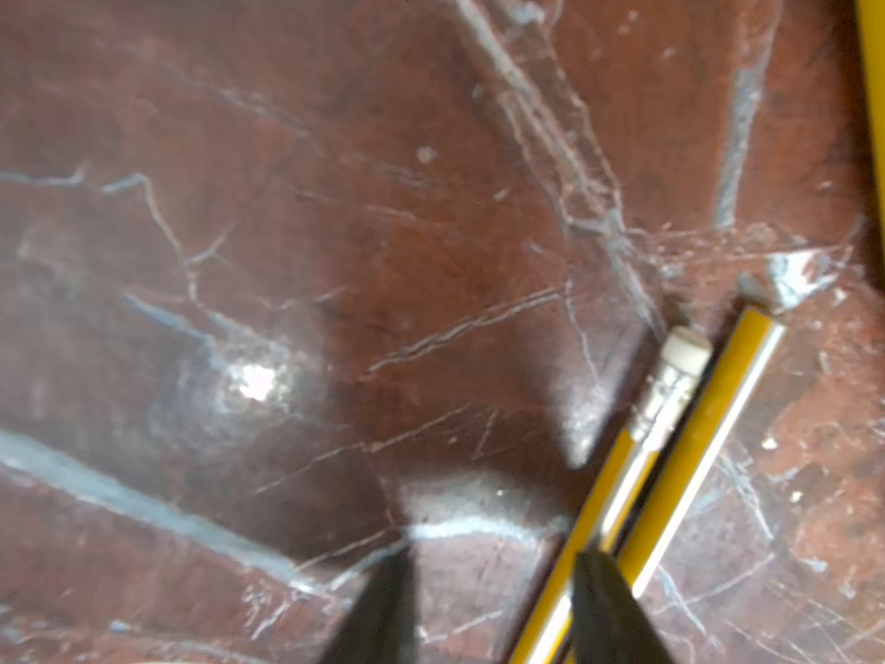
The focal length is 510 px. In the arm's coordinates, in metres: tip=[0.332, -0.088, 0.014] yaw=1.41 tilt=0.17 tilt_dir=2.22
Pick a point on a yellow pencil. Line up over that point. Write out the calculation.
Yellow pencil: at (754, 341)
Where the gripper would land: (490, 555)
Offset right in the image ~ 0.046 m
Offset up in the image ~ 0.044 m
Image right, in the arm's axes = (cos(yaw), sin(yaw)) = (cos(1.41), sin(1.41)) = (0.160, 0.987)
Image up, in the arm's axes = (-sin(yaw), cos(yaw)) = (-0.987, 0.160)
Move = offset right * image right + offset up * image up = 0.046 * (0.160, 0.987) + 0.044 * (-0.987, 0.160) = (-0.036, 0.052) m
Target = tip + move = (0.332, -0.088) + (-0.036, 0.052) = (0.296, -0.036) m
Distance to move = sqrt((-0.036)**2 + 0.052**2) = 0.063 m
Lined up already (within 0.02 m)? 0.063 >= 0.02, so no
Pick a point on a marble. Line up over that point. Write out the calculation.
Marble: at (278, 159)
Where the gripper would land: (490, 555)
Offset right in the image ~ -0.030 m
Offset up in the image ~ 0.073 m
Image right, in the arm's axes = (cos(yaw), sin(yaw)) = (cos(1.41), sin(1.41)) = (0.160, 0.987)
Image up, in the arm's axes = (-sin(yaw), cos(yaw)) = (-0.987, 0.160)
Move = offset right * image right + offset up * image up = -0.030 * (0.160, 0.987) + 0.073 * (-0.987, 0.160) = (-0.077, -0.018) m
Target = tip + move = (0.332, -0.088) + (-0.077, -0.018) = (0.255, -0.106) m
Distance to move = sqrt((-0.077)**2 + (-0.018)**2) = 0.079 m
Lined up already (within 0.02 m)? 0.079 >= 0.02, so no
